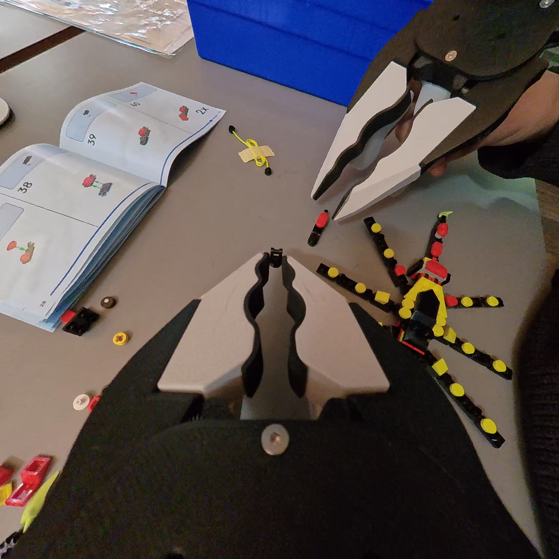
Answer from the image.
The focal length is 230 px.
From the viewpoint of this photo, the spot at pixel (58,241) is 0.16 m away.
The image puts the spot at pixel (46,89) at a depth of 0.24 m.
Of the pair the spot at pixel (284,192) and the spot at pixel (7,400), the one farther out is the spot at pixel (284,192).
